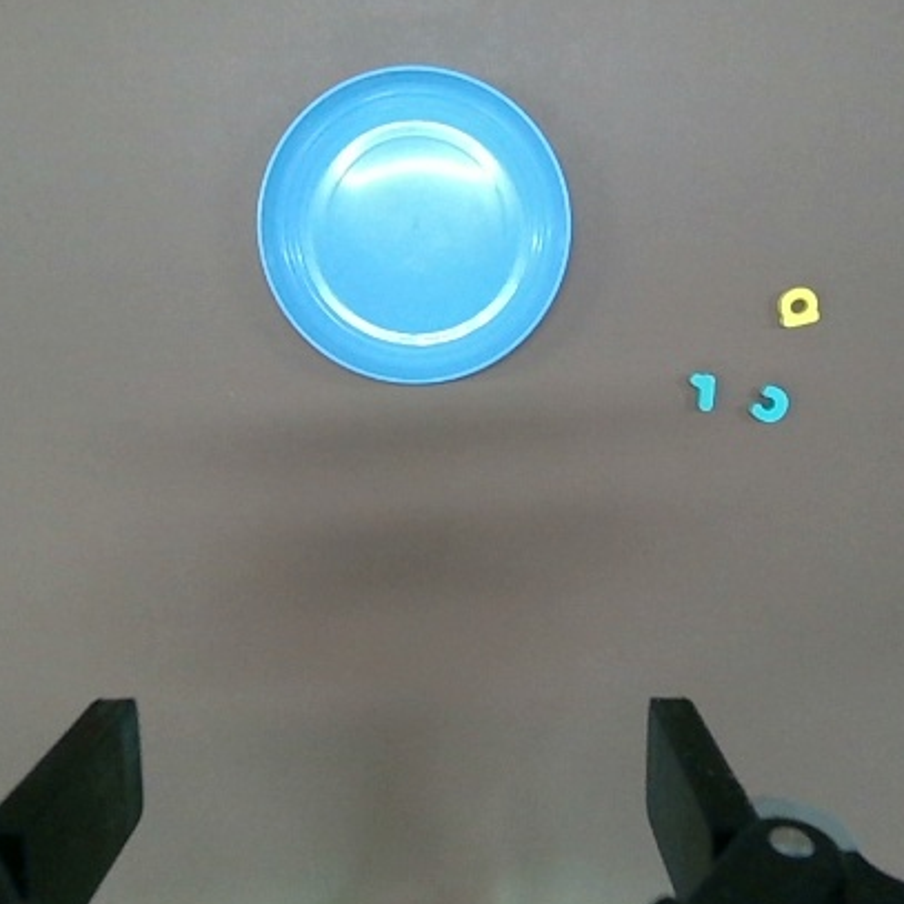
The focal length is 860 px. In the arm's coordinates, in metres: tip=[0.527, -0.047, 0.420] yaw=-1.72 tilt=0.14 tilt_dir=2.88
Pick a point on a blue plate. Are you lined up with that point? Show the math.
Blue plate: at (412, 214)
Going straight down, the gripper lands at: (444, 346)
Gap right in the image ≈ -0.018 m
Gap up in the image ≈ 0.086 m
Image right, in the arm's axes = (cos(yaw), sin(yaw)) = (cos(-1.72), sin(-1.72)) = (-0.149, -0.989)
Image up, in the arm's axes = (-sin(yaw), cos(yaw)) = (0.989, -0.149)
Move = gap right × image right + gap up × image up = -0.018 × (-0.149, -0.989) + 0.086 × (0.989, -0.149) = (0.088, 0.005) m
New position = tip + move = (0.527, -0.047) + (0.088, 0.005) = (0.615, -0.042) m
Length of the move = √(0.088² + 0.005²) = 0.088 m
Lined up (within 0.02 m)? 0.088 ≥ 0.02, so no
